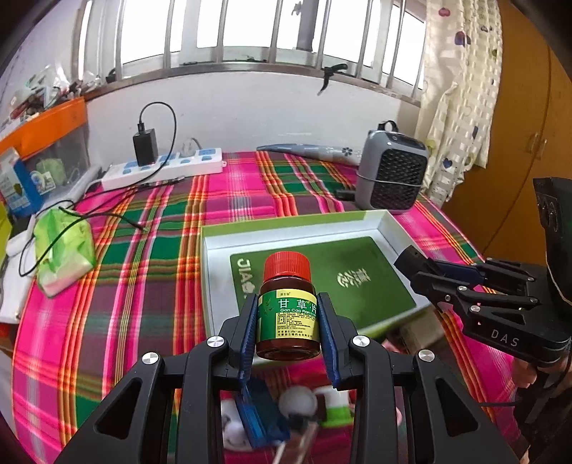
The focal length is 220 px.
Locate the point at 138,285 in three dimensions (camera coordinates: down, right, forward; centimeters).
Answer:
(4.5, -15.6, 19.4)

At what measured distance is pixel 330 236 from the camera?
10.90 inches

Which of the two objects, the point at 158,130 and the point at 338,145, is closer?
the point at 158,130

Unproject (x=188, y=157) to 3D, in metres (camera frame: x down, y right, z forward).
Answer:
(-0.166, -0.188, 0.376)

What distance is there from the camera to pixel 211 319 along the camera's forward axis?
172 millimetres

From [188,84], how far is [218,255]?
1.581 feet

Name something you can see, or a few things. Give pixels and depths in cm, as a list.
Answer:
- black charger (146, 144): 31.6 cm
- brown medicine bottle (287, 312): 9.9 cm
- green-and-white box (388, 223): 28.1 cm

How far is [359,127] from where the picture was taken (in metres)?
0.634

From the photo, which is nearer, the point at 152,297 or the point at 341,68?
the point at 152,297

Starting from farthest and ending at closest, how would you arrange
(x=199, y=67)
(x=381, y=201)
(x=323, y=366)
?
1. (x=199, y=67)
2. (x=381, y=201)
3. (x=323, y=366)

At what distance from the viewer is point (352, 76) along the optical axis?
521mm

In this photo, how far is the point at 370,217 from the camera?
281 millimetres

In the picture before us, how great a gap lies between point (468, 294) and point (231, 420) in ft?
0.587

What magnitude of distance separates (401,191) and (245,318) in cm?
30.6

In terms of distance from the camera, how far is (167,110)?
435mm

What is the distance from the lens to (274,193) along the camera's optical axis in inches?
13.60

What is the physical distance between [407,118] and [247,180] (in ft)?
2.290

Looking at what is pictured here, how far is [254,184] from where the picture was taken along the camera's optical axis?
365 mm
